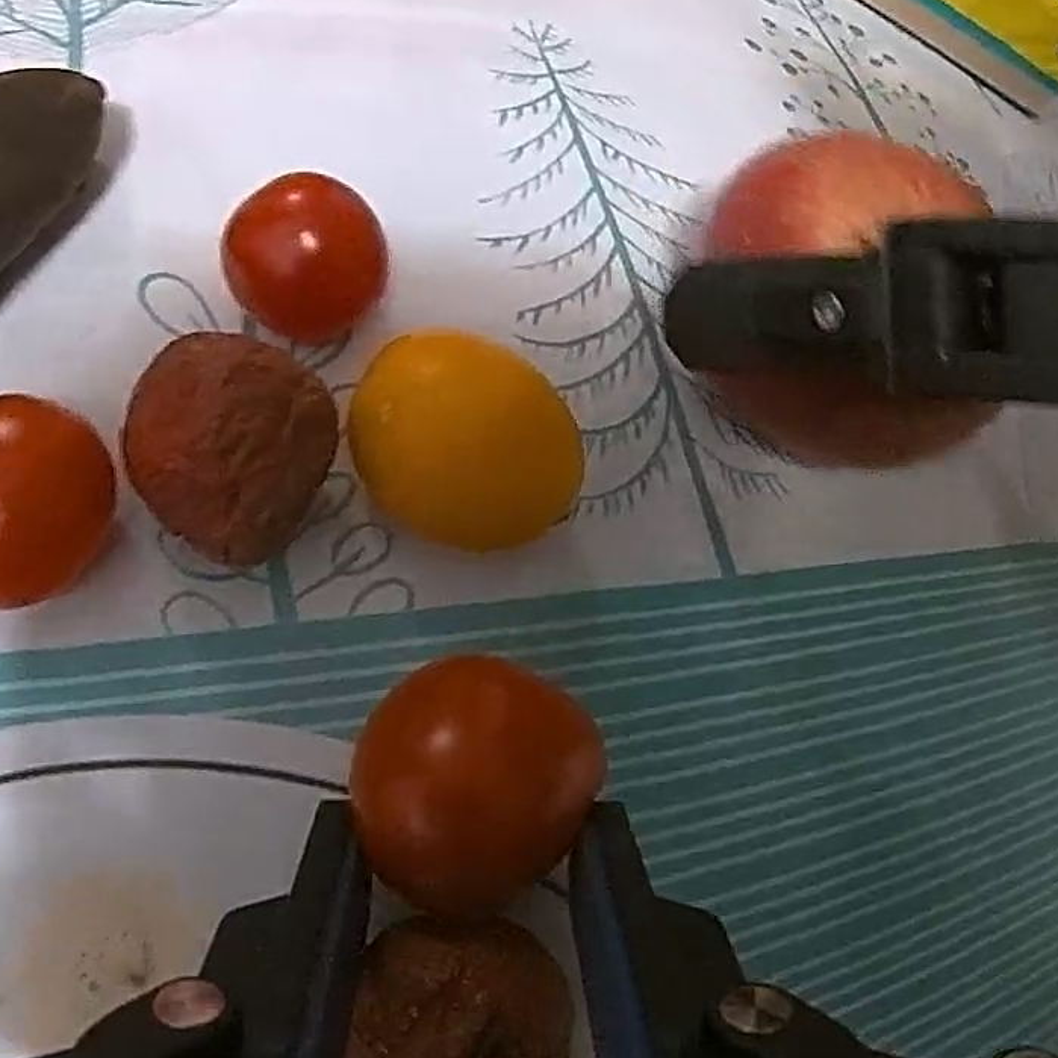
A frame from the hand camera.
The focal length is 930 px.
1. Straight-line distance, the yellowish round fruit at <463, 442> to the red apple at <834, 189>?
About 7.6 cm
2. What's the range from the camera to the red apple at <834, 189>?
About 13.4 cm
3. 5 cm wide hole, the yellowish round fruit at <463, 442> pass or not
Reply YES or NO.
YES
